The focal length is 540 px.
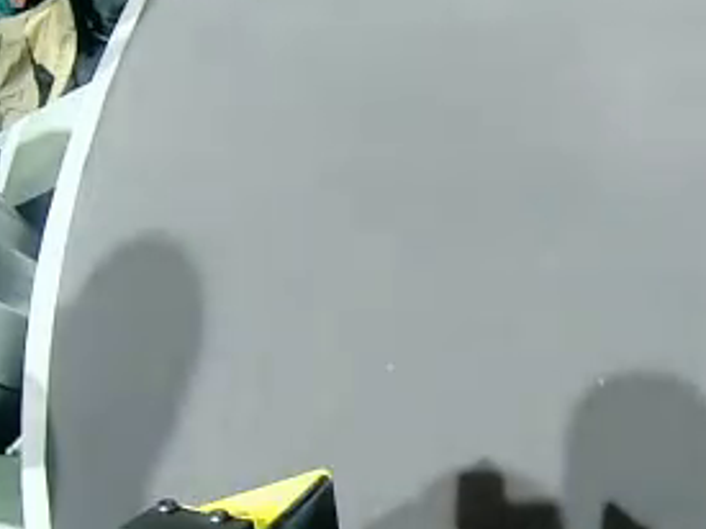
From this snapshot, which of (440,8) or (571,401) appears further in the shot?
(440,8)

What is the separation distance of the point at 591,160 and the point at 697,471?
16.8 cm

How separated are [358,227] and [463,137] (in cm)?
7.7

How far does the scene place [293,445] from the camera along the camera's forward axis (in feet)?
0.854

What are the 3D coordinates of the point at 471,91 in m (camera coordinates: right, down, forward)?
(0.066, -0.104, 0.308)

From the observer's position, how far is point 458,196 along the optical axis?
0.925ft

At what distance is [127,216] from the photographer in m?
0.366

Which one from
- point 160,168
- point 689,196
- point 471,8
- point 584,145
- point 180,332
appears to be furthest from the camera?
point 160,168

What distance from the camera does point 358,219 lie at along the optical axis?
297mm

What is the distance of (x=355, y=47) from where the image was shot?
0.354m

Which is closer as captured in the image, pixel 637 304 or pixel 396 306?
pixel 637 304

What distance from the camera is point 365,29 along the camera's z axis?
1.180 ft

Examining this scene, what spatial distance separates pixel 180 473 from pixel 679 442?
0.255 meters

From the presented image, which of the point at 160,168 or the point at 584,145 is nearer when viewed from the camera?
the point at 584,145

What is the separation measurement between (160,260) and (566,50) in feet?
0.935

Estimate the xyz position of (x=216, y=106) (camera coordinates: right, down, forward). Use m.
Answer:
(-0.104, -0.111, 0.376)

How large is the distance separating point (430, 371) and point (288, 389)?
0.074 m

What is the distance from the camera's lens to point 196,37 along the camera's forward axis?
428mm

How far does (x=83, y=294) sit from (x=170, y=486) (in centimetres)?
15.4

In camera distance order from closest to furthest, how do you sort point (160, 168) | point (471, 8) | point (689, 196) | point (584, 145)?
point (689, 196), point (584, 145), point (471, 8), point (160, 168)

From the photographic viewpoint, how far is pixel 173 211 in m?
0.349

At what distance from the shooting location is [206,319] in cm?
30.6

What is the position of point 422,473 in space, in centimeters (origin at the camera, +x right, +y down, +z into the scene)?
(2.8, 9.4, 23.4)
